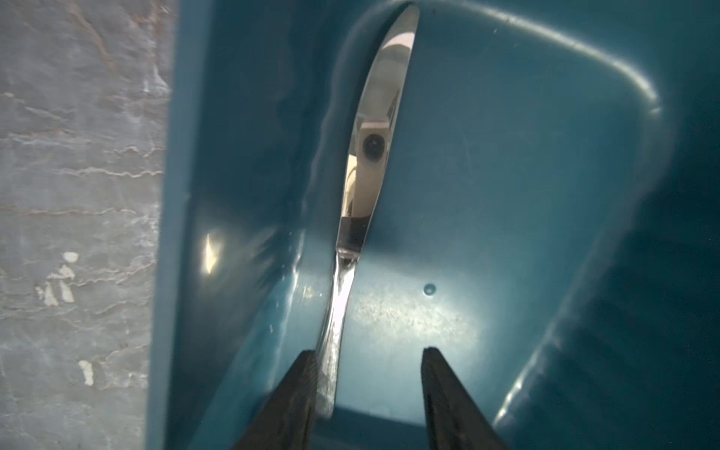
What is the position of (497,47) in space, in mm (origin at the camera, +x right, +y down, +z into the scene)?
(51, -62, 97)

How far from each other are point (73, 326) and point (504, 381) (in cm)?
23.7

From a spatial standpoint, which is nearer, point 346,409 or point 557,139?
point 557,139

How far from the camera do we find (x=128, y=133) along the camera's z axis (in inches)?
4.36

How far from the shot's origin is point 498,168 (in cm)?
10.8

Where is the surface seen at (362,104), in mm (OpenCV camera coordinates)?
(-1, -44, 102)

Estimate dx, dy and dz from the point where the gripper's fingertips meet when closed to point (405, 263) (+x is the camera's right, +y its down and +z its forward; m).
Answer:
(0.021, -0.032, 0.027)

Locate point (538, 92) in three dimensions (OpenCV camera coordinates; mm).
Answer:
(69, -48, 100)

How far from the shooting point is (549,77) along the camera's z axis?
99 millimetres

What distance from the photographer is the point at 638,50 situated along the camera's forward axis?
9.3 cm

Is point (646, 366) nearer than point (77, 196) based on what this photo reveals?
Yes

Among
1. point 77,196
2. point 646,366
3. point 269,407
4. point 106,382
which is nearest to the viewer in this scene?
point 269,407

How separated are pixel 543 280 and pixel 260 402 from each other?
15.6 cm

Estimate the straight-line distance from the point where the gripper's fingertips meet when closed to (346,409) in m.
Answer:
0.07

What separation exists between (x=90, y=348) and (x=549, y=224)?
24.7 cm

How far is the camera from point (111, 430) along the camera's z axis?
157mm

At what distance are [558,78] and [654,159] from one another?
54 mm

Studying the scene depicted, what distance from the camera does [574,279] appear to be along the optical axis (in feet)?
0.40

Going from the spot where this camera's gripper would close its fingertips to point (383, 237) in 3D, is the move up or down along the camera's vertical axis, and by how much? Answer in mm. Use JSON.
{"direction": "up", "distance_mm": 44}

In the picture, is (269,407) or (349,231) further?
(349,231)

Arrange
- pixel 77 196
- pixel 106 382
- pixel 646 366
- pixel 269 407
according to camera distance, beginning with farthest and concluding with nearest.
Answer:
pixel 106 382 > pixel 77 196 > pixel 646 366 > pixel 269 407

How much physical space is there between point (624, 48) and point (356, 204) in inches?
4.53

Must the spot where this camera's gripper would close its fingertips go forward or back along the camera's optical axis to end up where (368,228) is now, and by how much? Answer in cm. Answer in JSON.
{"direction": "forward", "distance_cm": 2.3}

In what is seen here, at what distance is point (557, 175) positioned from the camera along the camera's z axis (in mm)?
109

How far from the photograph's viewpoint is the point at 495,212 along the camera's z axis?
0.372 feet

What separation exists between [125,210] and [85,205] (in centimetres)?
1.9

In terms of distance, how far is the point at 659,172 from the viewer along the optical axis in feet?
0.34
